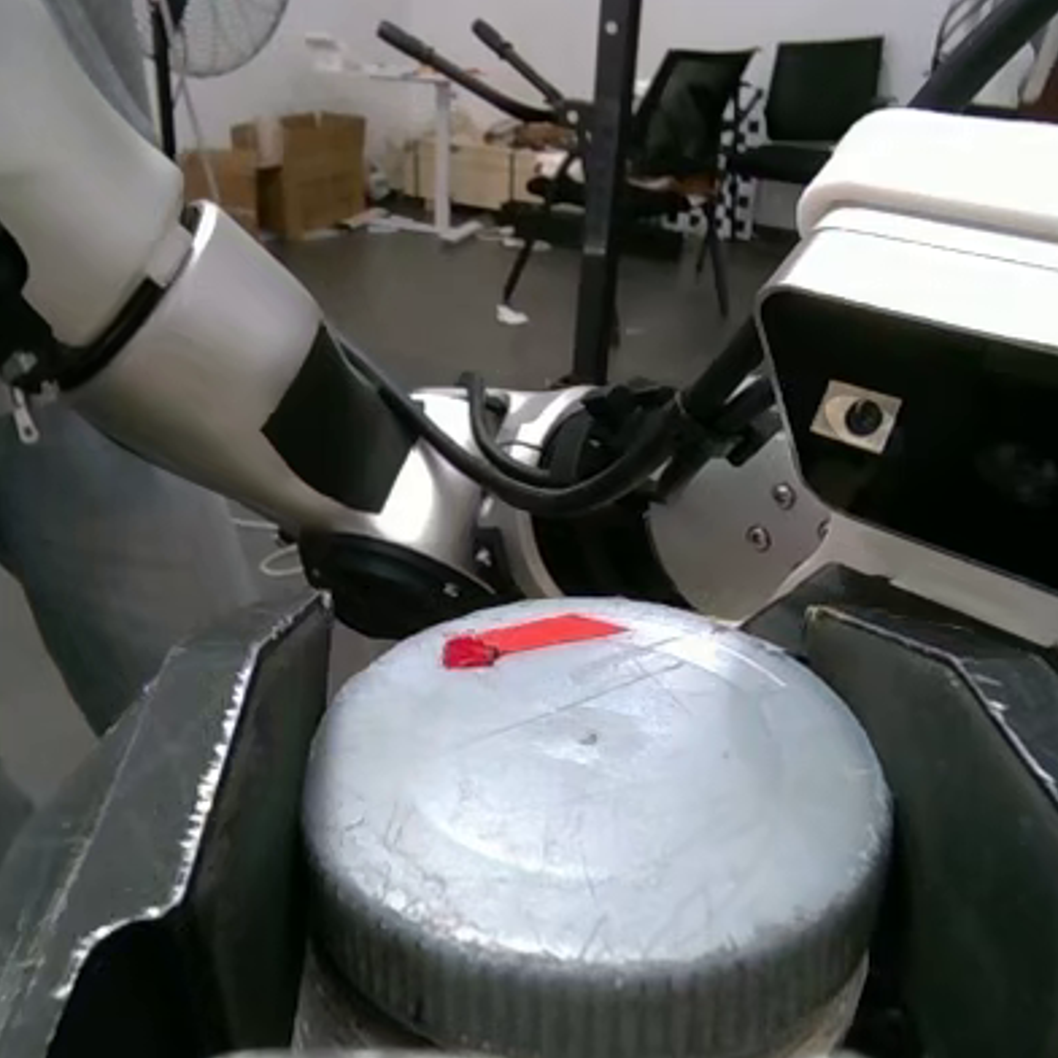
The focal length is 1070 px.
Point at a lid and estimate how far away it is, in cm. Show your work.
Location: (597, 854)
Endpoints: (309, 848), (889, 825)
Size in pixels = sqrt((889 - 309)^2 + (848 - 825)^2) = 580 px
True size ≈ 4.3 cm
Distance = focal length * true size / size in pixels = 1070 * 4.3 / 580 = 7.9 cm
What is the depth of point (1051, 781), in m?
0.067
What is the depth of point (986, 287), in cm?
10.3
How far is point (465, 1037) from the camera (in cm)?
6.9
